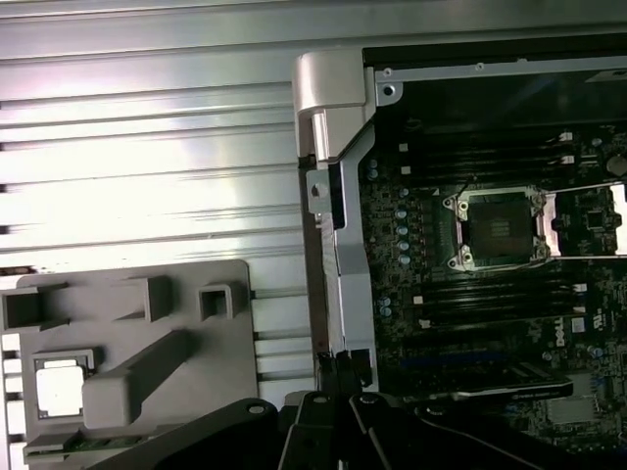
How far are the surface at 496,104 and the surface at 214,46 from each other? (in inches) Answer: ~10.3 inches
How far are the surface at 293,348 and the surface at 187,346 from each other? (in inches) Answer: ~3.9 inches
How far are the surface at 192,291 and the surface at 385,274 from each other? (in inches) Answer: ~7.1 inches
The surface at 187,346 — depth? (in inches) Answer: ~14.3 inches
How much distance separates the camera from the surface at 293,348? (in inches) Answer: ~14.6 inches
